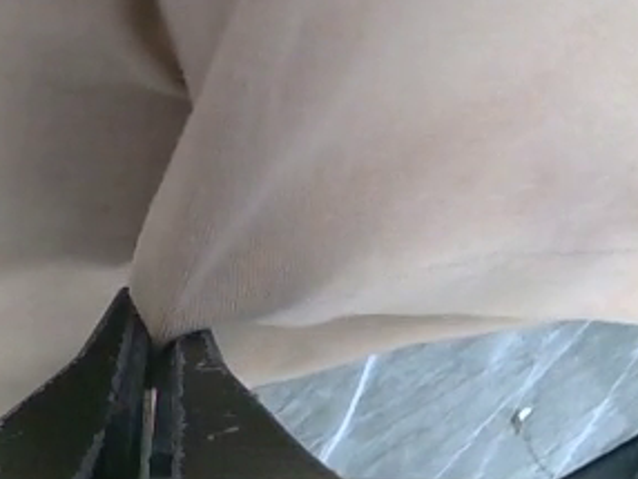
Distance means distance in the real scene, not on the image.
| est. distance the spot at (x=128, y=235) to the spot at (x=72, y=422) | 7.2 cm |
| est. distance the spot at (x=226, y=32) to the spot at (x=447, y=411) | 18.1 cm |
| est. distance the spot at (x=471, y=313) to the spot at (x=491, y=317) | 1.8 cm |
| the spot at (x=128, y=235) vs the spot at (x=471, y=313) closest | the spot at (x=128, y=235) |
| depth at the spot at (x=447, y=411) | 27.8 cm |
